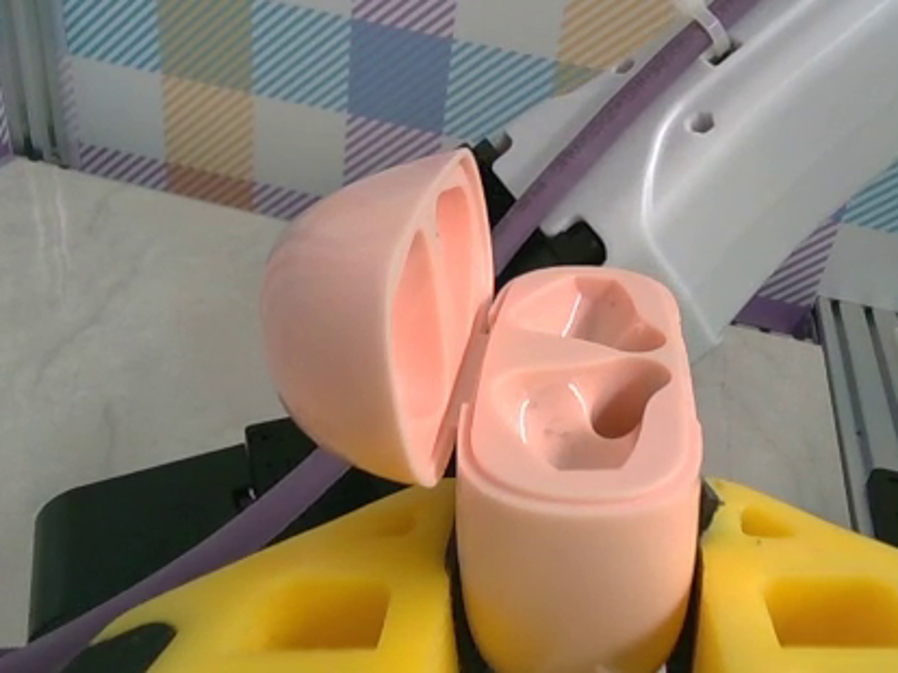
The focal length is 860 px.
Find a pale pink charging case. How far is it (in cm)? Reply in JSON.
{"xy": [573, 522], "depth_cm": 6.4}
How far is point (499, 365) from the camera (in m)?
0.079
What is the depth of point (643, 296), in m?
0.091
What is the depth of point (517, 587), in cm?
6.8
